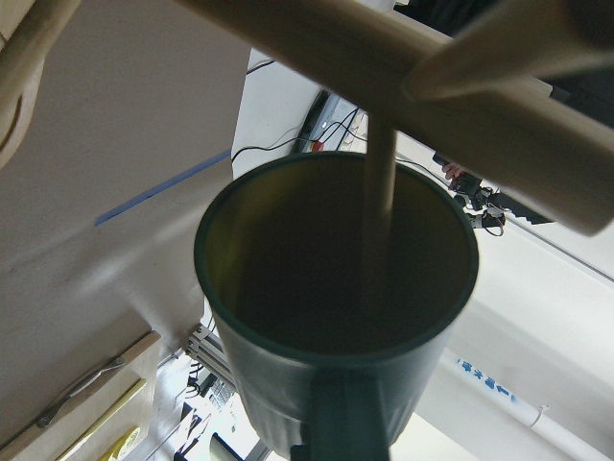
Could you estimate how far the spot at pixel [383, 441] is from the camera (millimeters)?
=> 95 mm
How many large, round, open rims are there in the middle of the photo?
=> There is one.
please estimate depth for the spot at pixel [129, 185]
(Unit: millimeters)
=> 416 mm
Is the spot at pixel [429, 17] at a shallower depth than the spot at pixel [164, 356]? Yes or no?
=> no
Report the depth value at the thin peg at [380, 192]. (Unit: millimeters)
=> 131 mm
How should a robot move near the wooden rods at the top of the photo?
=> Move slowly and keep clear of the rods so that nothing gets knocked or tipped over.
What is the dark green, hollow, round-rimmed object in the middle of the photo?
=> A mug
